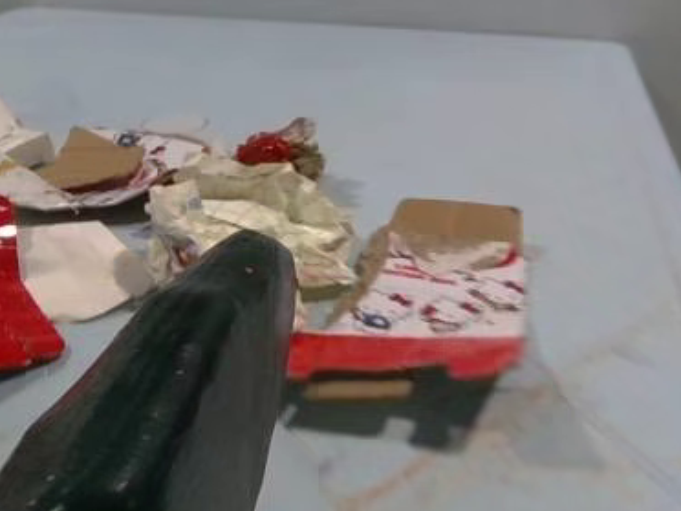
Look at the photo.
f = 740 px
which one closer to camera, the spot at (77, 418) or the spot at (442, 226)?
The spot at (77, 418)

I'd like to know the distance between the spot at (345, 299) and the spot at (86, 200).
7.0 in

What is the distance between the spot at (77, 418) and the spot at (299, 451), measured point to point?
9.1 in

distance from camera to the spot at (345, 299)?
14.5 in

Nearer to camera: the spot at (616, 77), or the spot at (570, 348)?
The spot at (570, 348)

How distant is the spot at (570, 348) from the spot at (442, 226)?
4.3 in

the depth at the spot at (86, 200)?
17.7 in

How far from the camera would you say the spot at (299, 451) is?
11.3 in

